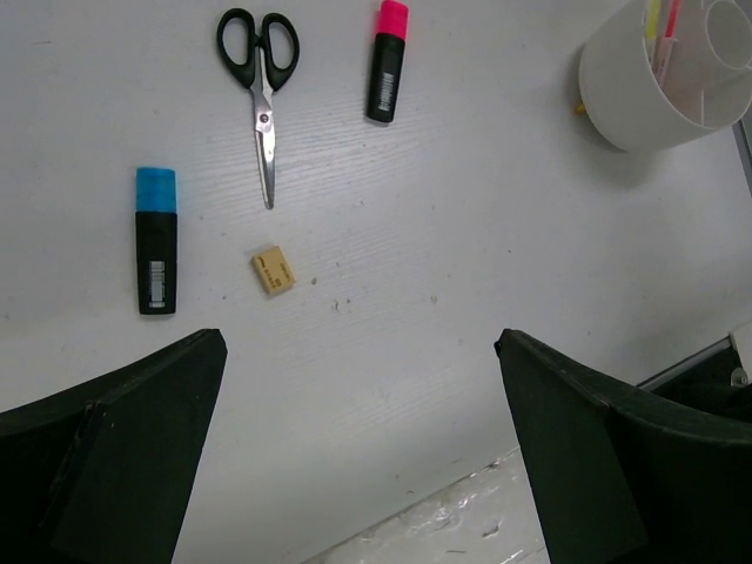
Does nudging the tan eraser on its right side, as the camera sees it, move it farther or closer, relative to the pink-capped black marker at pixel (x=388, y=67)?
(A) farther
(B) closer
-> (A) farther
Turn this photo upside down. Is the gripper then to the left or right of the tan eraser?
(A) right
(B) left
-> (B) left
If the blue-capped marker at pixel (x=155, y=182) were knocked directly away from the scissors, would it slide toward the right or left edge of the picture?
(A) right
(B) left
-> (B) left
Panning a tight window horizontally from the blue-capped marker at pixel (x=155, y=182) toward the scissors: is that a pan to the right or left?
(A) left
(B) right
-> (B) right
